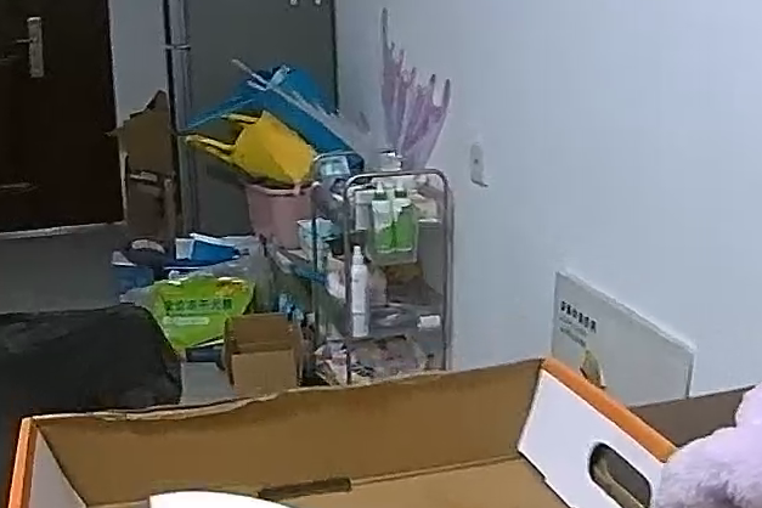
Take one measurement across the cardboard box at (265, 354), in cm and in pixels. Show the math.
Real size ≈ 19.0 cm
Endpoints: (222, 356), (299, 353)
Size in the image = √((299 − 222)² + (356 − 353)²) = 77 px
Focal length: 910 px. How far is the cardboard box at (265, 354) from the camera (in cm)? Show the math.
Distance from the camera = focal length × real size ÷ size in the image = 910 × 19.0 ÷ 77 = 224.5 cm
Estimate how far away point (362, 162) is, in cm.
237.6
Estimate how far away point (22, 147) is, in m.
4.644
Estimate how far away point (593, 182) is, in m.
1.420
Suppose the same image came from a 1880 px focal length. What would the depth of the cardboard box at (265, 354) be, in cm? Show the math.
Distance from the camera = focal length × real size ÷ size in the image = 1880 × 19.0 ÷ 77 = 463.9 cm
